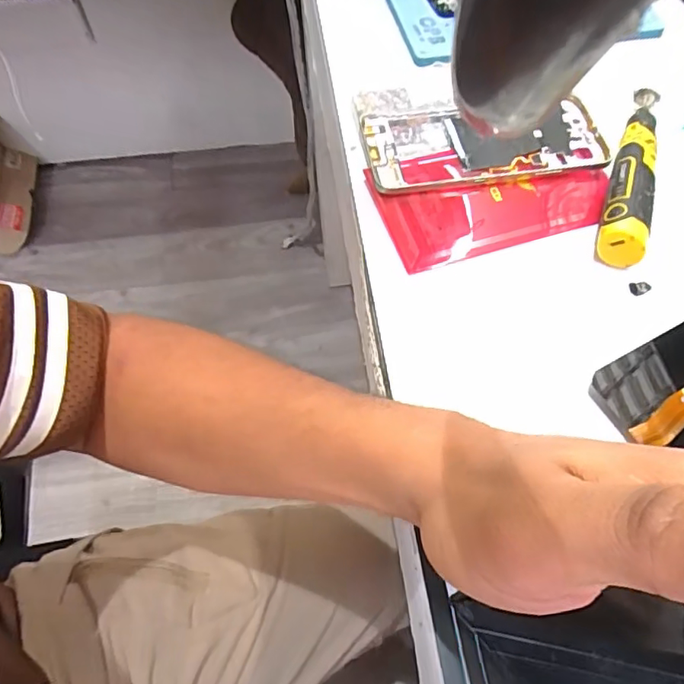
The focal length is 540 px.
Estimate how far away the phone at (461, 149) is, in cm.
38.0
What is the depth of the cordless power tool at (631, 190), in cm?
36.8
